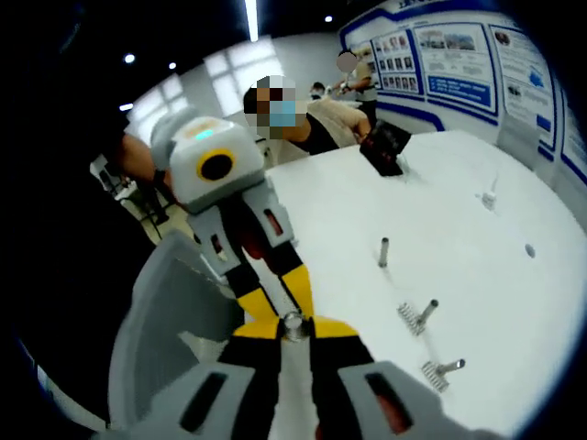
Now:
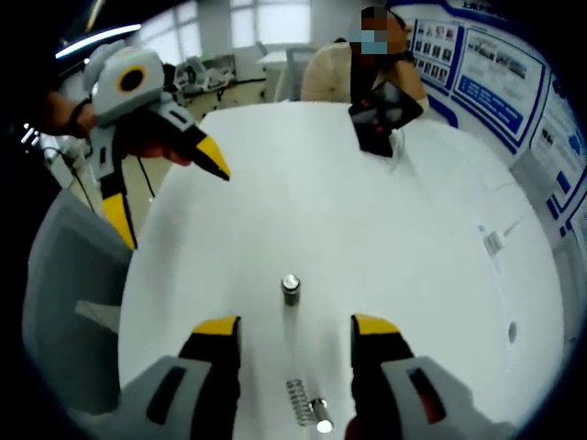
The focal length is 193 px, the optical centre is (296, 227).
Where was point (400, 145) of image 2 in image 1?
[404, 163]
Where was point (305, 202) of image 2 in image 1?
[364, 216]
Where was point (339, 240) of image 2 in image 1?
[393, 230]
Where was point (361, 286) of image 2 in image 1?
[416, 248]
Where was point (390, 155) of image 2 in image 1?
[401, 173]
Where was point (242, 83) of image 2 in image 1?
hidden
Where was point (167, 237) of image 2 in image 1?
hidden
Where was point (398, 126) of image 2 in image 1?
[399, 151]
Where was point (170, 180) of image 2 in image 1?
hidden
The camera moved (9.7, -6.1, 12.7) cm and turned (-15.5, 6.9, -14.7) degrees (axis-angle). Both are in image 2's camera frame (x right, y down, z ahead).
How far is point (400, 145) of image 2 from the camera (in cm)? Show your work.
In image 1: (404, 163)
Lens distortion: too large to triangulate
Depth: about 36.1 cm
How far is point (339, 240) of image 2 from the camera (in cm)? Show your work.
In image 1: (393, 230)
Lens distortion: too large to triangulate
Depth: about 22.6 cm
